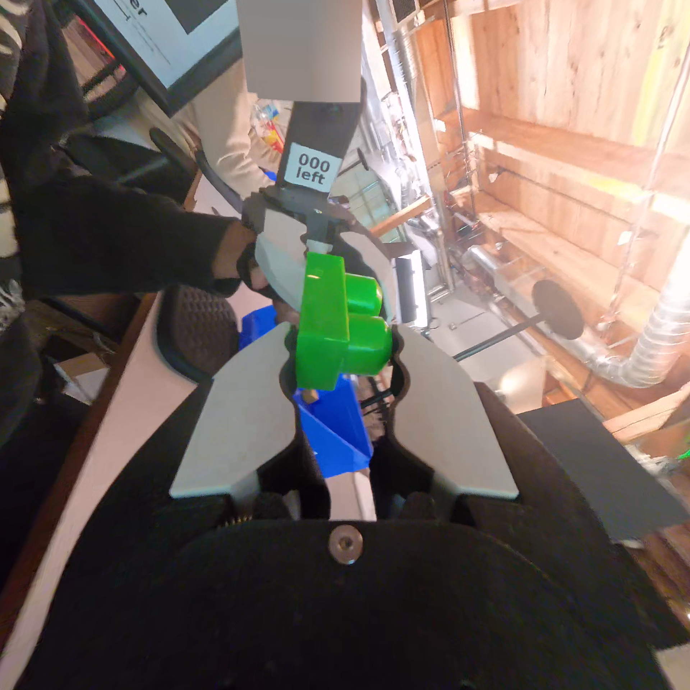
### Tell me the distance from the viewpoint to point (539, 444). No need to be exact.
7 cm

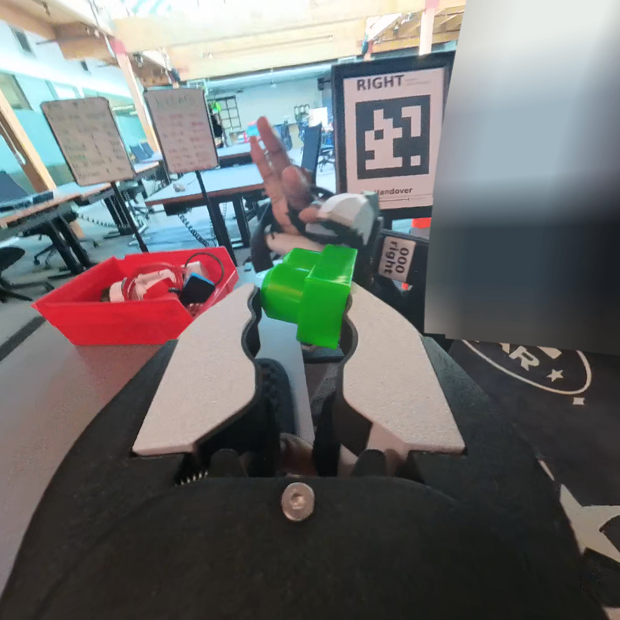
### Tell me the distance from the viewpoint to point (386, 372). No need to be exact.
8 cm

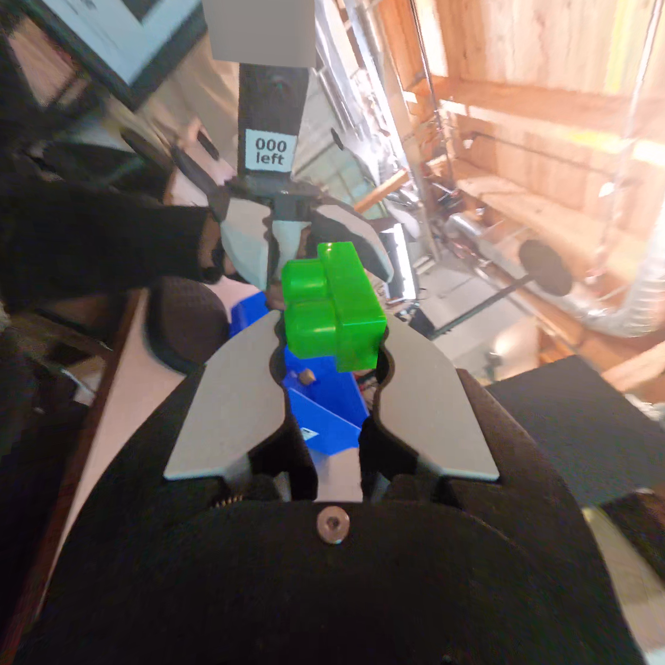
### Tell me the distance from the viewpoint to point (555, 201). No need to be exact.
352 cm

